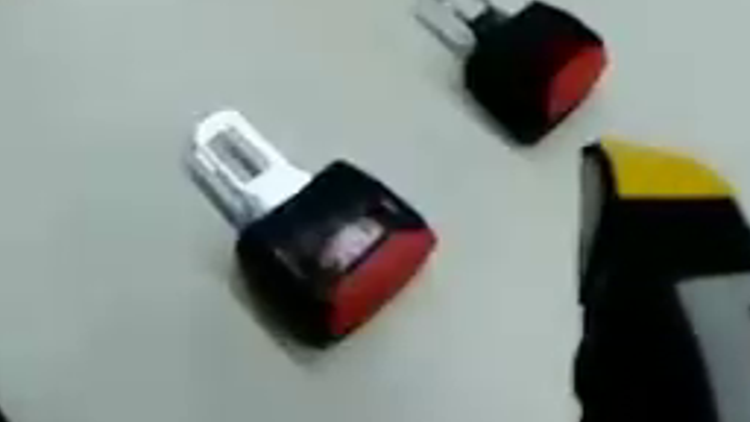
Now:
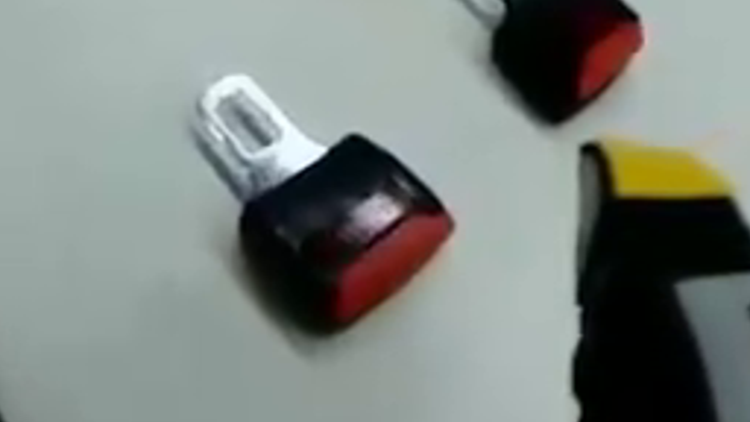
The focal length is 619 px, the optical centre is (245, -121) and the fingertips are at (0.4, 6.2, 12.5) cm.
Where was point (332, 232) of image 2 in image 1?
[324, 252]
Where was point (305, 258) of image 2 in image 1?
[302, 277]
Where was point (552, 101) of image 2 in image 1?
[524, 123]
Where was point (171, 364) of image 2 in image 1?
[177, 380]
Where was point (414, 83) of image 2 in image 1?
[391, 112]
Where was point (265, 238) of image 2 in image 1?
[263, 260]
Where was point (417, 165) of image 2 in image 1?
[399, 187]
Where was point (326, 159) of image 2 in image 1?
[314, 185]
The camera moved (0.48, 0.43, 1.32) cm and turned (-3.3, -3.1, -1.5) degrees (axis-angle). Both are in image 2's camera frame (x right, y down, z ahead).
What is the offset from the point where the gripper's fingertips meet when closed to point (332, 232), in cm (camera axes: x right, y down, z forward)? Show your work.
In image 1: (324, 252)
Lens distortion: too large to triangulate
Estimated depth ≈ 14.0 cm
Right of the camera ≈ 2.2 cm
Down from the camera ≈ 9.1 cm
From the fingertips = (right, down, depth) - fingertips = (2.2, 9.1, 14.0) - (0.4, 6.2, 12.5) = (1.8, 2.9, 1.5) cm
Between the fingers? no
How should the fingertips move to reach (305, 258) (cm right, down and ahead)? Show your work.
In image 1: (302, 277)
Lens distortion: too large to triangulate
Estimated depth ≈ 13.6 cm
Right of the camera ≈ 1.5 cm
Down from the camera ≈ 9.7 cm
From the fingertips = (right, down, depth) - fingertips = (1.5, 9.7, 13.6) - (0.4, 6.2, 12.5) = (1.1, 3.5, 1.1) cm
Between the fingers? no
